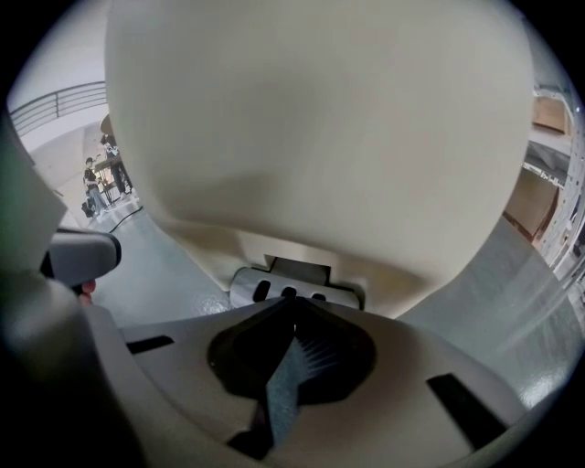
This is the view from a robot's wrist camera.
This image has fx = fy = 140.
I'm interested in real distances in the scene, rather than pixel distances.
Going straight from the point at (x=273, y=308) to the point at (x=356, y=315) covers 0.05 meters.
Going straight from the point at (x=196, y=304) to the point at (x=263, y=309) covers 0.18 meters.
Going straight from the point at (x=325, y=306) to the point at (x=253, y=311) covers 0.05 meters.
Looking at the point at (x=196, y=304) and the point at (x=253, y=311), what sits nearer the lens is the point at (x=253, y=311).
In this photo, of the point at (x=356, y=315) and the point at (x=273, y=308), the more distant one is the point at (x=273, y=308).
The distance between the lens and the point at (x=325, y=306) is 0.09 meters.
